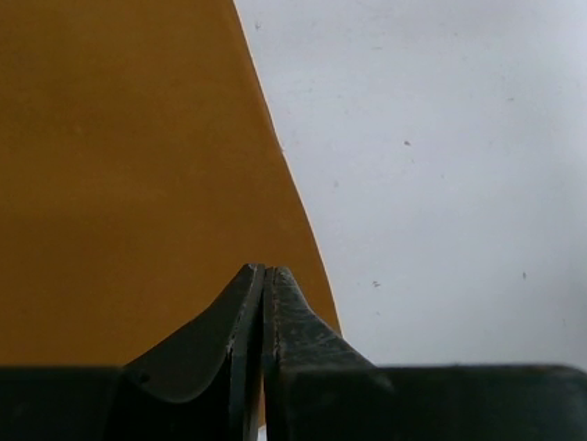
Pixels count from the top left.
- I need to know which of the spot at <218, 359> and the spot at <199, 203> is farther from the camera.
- The spot at <199, 203>
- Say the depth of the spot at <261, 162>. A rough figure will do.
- 24cm
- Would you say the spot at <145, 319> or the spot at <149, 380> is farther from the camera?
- The spot at <145, 319>
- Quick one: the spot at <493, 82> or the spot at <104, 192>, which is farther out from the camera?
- The spot at <493, 82>
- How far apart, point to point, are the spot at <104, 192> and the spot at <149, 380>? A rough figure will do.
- 14cm
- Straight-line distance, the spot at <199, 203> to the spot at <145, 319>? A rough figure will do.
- 5cm
